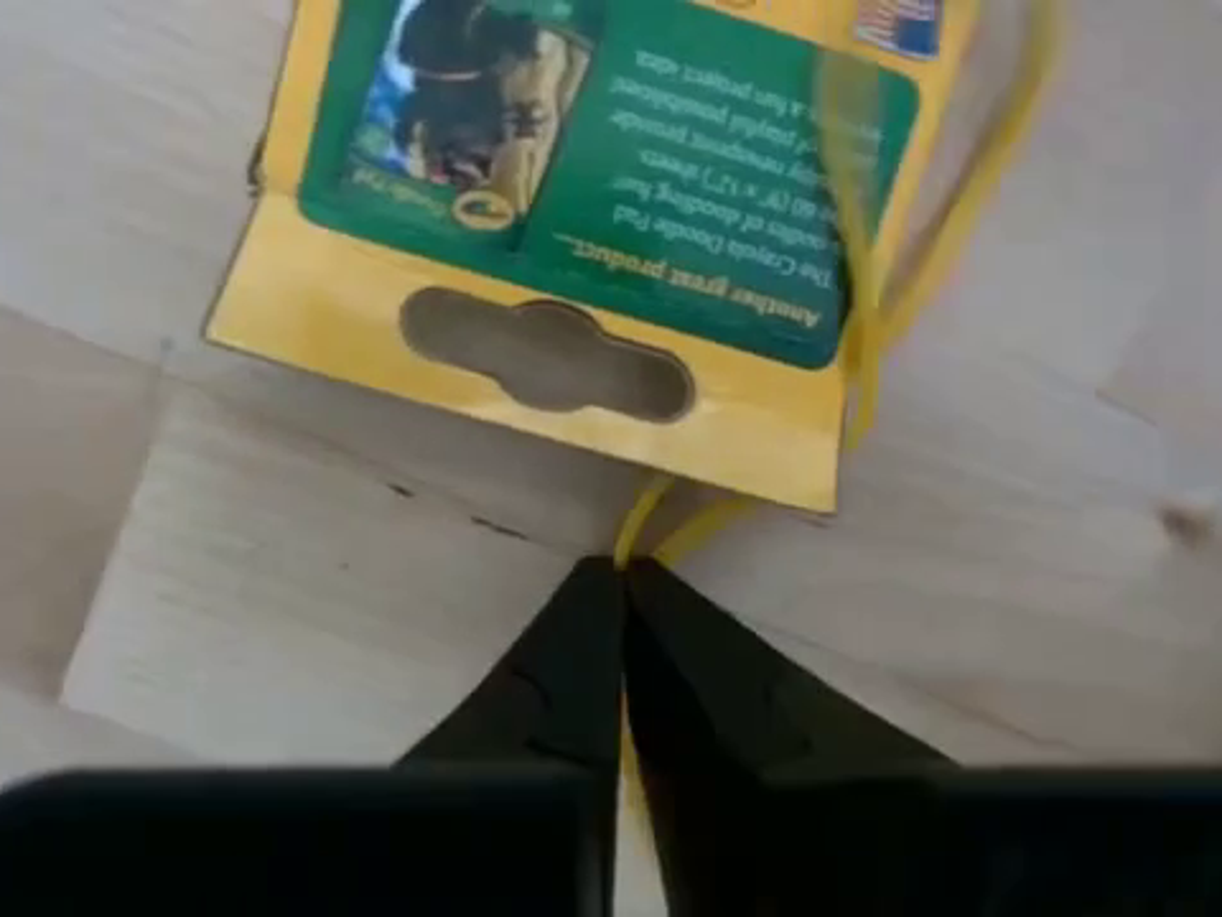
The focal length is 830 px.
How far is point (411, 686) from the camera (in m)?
0.11
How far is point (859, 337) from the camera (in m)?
0.09
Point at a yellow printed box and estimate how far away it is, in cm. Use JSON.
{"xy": [538, 154], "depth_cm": 8.5}
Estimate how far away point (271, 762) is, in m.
0.11
